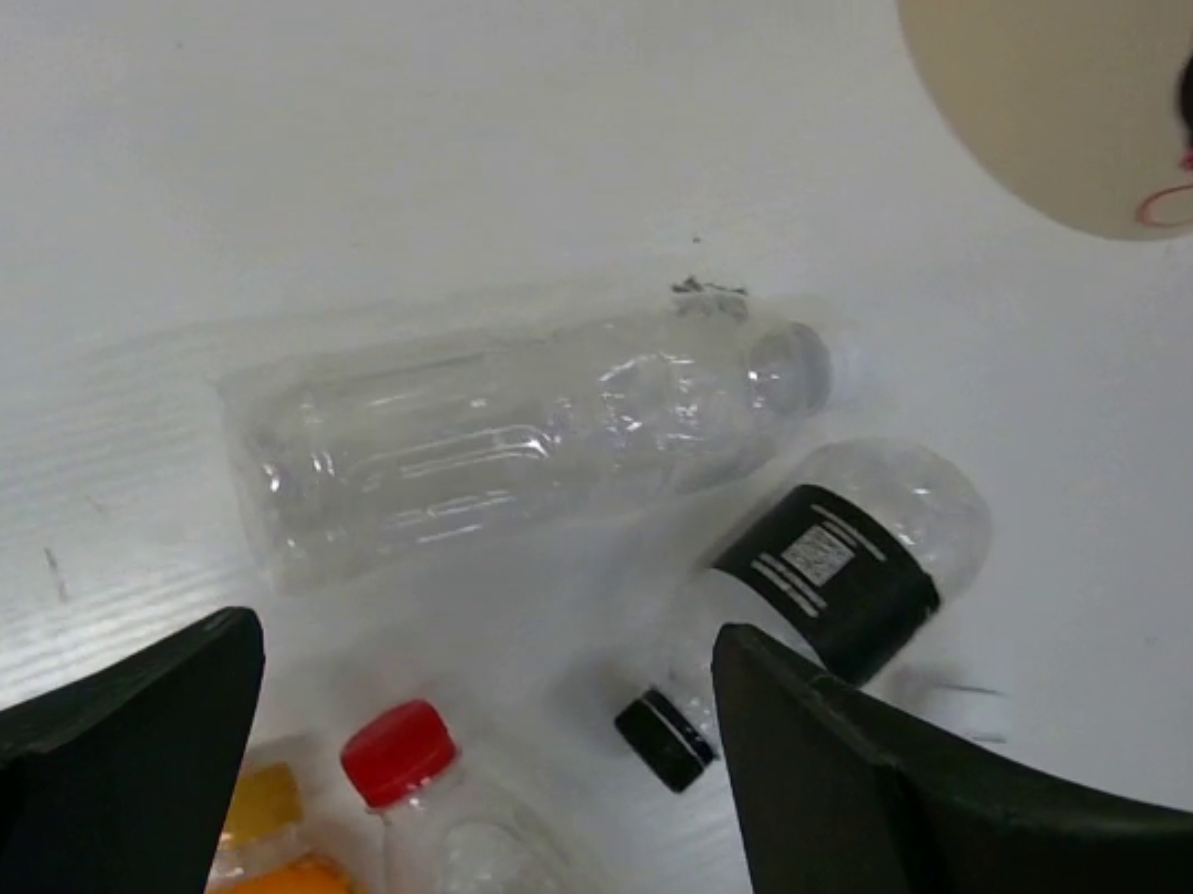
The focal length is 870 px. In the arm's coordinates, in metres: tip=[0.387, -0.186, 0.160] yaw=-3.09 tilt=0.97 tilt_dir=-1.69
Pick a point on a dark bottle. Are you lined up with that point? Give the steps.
Dark bottle: at (833, 572)
Going straight down, the gripper lands at: (400, 619)
Gap right in the image: about 0.122 m
Gap up in the image: about 0.016 m
Image right, in the arm's axes = (cos(yaw), sin(yaw)) = (cos(-3.09), sin(-3.09)) = (-0.999, -0.052)
Image up, in the arm's axes = (-sin(yaw), cos(yaw)) = (0.052, -0.999)
Move = gap right * image right + gap up * image up = 0.122 * (-0.999, -0.052) + 0.016 * (0.052, -0.999) = (-0.121, -0.022) m
Target = tip + move = (0.387, -0.186) + (-0.121, -0.022) = (0.266, -0.208) m
Distance to move = sqrt((-0.121)^2 + (-0.022)^2) = 0.123 m
Lined up (within 0.02 m)? 0.123 >= 0.02, so no
